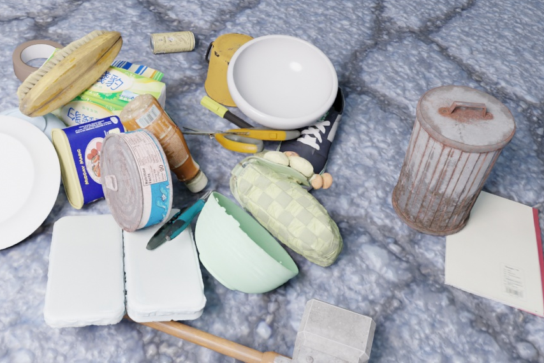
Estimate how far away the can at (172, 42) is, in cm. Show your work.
Edge pixels: (151, 44), (195, 40)
Real span ~ 8.5 cm
Apparent span = sqrt((195 - 151)**2 + (44 - 40)**2) = 44 px
Focal length ~ 590 px
Depth = focal length * real span / apparent span = 590 * 8.5 / 44 = 114.0 cm
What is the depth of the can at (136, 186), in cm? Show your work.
Edge pixels: (135, 130), (135, 230)
Real span ~ 13.1 cm
Apparent span = 230 - 130 = 100 px
Depth = focal length * real span / apparent span = 590 * 13.1 / 100 = 77.3 cm
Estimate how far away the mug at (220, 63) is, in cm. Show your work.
Edge pixels: (236, 33), (219, 103)
Real span ~ 12.9 cm
Apparent span = sqrt((236 - 219)**2 + (103 - 33)**2) = 72 px
Depth = focal length * real span / apparent span = 590 * 12.9 / 72 = 105.7 cm
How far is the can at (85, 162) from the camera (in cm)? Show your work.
Edge pixels: (85, 122), (102, 197)
Real span ~ 10.9 cm
Apparent span = sqrt((102 - 85)**2 + (197 - 122)**2) = 77 px
Depth = focal length * real span / apparent span = 590 * 10.9 / 77 = 83.5 cm
